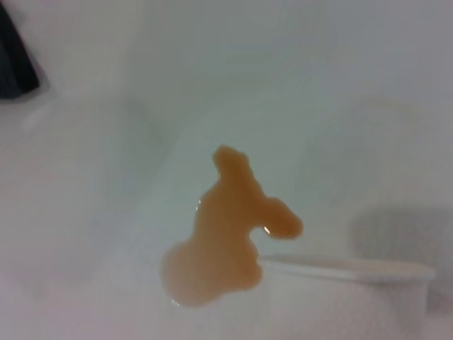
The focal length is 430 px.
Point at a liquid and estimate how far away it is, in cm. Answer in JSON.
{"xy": [213, 265], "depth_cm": 22.6}
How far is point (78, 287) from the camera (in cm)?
22.6
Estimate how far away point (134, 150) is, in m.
0.24
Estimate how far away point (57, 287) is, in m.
0.23
